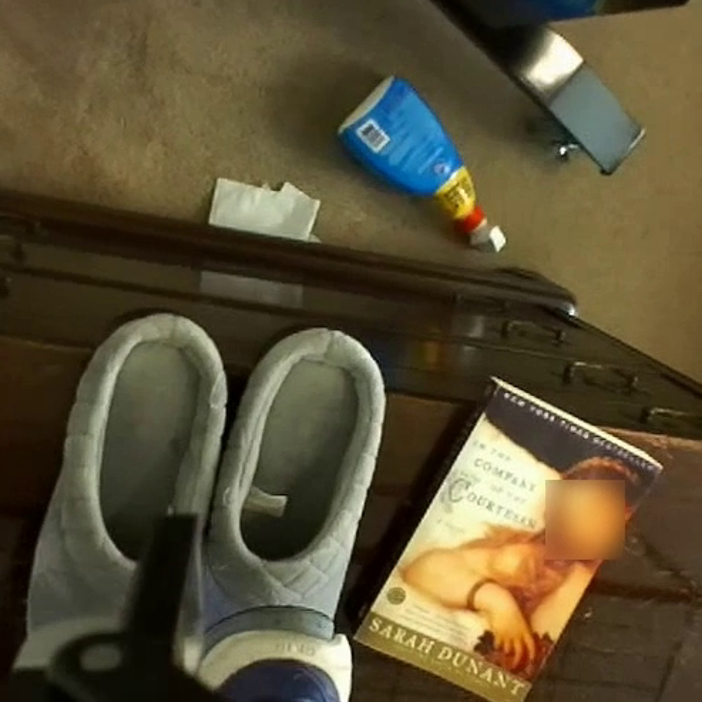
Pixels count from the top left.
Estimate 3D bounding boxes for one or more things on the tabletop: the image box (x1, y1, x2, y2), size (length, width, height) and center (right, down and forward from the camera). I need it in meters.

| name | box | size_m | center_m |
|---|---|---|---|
| gray slipper | [201, 329, 384, 649] | [0.192, 0.091, 0.091] | [-0.038, 0.085, 0.640] |

